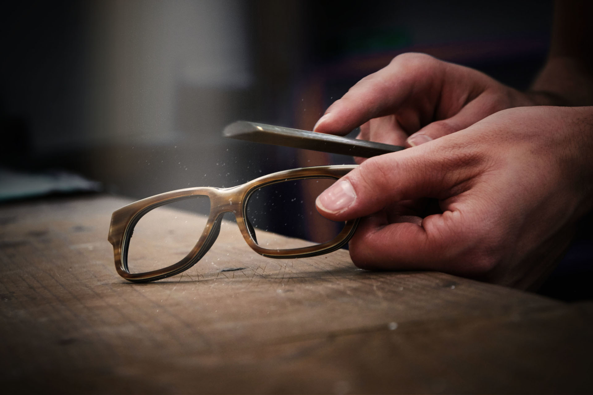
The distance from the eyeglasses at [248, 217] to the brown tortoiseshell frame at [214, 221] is 17 mm.
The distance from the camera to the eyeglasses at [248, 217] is 261 mm.
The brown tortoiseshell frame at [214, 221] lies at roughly 259 mm from the camera.
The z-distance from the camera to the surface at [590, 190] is 249 mm.
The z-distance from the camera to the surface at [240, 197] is 256 mm.
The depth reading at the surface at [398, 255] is 231 mm.
